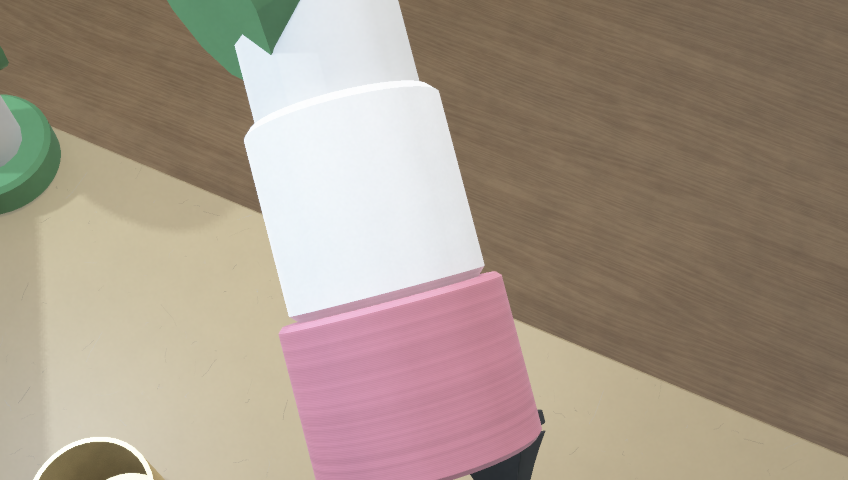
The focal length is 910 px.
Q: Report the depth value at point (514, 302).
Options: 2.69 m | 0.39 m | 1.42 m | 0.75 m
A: 1.42 m
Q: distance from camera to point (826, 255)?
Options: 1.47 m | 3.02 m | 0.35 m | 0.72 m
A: 1.47 m
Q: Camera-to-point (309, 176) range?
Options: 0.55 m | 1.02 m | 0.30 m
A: 0.30 m
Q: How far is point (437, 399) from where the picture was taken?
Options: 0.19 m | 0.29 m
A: 0.29 m
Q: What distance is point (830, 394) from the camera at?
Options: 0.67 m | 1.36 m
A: 1.36 m
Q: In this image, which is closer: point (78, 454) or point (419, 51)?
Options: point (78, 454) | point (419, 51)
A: point (78, 454)
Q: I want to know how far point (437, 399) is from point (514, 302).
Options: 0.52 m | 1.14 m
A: 1.14 m
